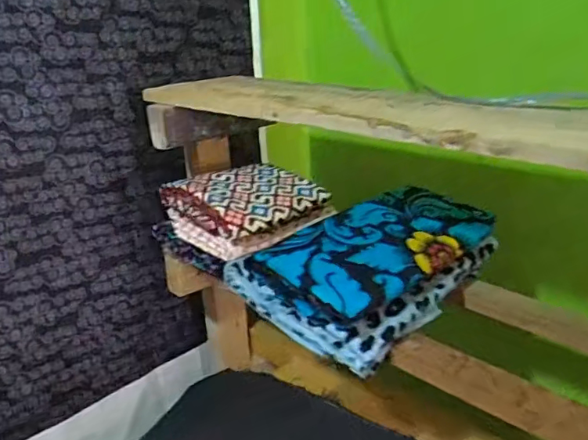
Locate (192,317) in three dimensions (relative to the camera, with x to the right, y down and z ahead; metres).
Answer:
(-0.171, 0.164, 0.924)

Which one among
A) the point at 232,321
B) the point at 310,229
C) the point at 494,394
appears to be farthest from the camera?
the point at 232,321

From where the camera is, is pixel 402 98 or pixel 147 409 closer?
pixel 402 98

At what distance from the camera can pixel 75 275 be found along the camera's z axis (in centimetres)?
76.8

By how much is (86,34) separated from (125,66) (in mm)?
66

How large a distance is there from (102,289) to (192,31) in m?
0.403

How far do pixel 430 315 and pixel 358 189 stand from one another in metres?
0.562

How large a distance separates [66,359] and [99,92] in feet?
1.244

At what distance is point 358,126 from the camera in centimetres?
49.5

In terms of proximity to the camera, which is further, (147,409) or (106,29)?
(147,409)

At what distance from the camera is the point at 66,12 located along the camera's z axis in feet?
2.218

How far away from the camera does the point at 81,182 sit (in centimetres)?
74.6

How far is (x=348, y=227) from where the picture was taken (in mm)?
611

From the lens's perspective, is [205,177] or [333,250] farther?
[205,177]

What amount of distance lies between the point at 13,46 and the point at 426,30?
1.839 ft

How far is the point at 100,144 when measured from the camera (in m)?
0.750

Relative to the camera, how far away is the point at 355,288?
0.518 metres

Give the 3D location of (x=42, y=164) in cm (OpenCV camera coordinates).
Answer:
(-32.4, -7.2, 70.4)

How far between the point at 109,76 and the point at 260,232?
309 millimetres

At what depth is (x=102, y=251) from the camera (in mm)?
790

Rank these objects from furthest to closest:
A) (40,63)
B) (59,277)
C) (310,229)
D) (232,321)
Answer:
(232,321), (59,277), (40,63), (310,229)

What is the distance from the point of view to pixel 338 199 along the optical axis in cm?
114.2

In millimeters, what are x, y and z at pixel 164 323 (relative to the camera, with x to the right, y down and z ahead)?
(-210, 169, 895)
